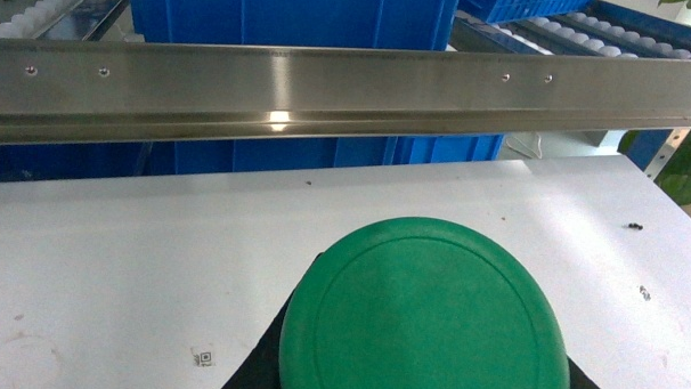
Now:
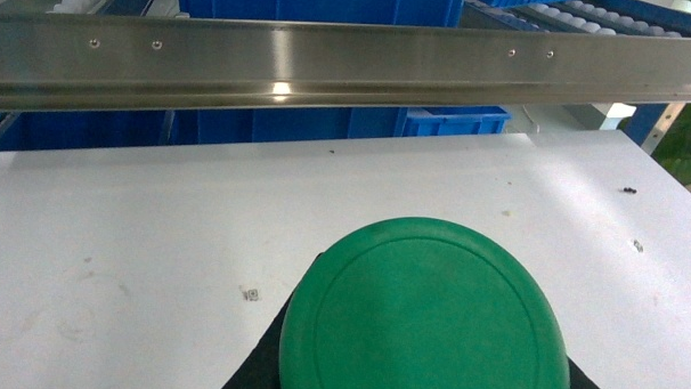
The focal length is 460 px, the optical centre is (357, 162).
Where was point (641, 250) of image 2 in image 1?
[648, 298]
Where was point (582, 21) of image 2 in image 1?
[584, 37]
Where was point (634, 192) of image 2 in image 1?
[640, 228]
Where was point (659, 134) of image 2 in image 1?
[666, 154]
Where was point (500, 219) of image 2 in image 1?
hidden
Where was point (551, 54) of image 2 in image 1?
[549, 78]
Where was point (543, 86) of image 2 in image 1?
[541, 112]
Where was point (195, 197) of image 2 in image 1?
[151, 239]
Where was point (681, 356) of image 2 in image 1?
out of view
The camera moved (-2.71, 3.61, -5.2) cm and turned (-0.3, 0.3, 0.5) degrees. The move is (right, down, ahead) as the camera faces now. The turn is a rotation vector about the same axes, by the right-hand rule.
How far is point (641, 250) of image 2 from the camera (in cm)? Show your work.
Same point in image 1: (648, 298)
Lens distortion: small
With the camera's turn undone = (648, 298) rotated by (0.3, -0.3, -0.5) degrees = (645, 292)
Disparity in y = 292 − 250 = 42 px
Pixels from centre = 292 − 162 = 130 px
Depth = (focal length × move down − pixels from centre × move ahead) / disparity = (460 × 3.61 − 130 × (-5.2)) / 42 = (1660.6 − (-676)) / 42 = 2336.6 / 42 = 55.6 cm
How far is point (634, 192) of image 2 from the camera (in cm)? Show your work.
Same point in image 1: (640, 228)
Lens distortion: small
With the camera's turn undone = (640, 228) rotated by (0.3, -0.3, -0.5) degrees = (637, 223)
Disparity in y = 223 − 192 = 31 px
Pixels from centre = 223 − 162 = 61 px
Depth = (focal length × move down − pixels from centre × move ahead) / disparity = (460 × 3.61 − 61 × (-5.2)) / 31 = (1660.6 − (-317.2)) / 31 = 1977.8 / 31 = 63.8 cm
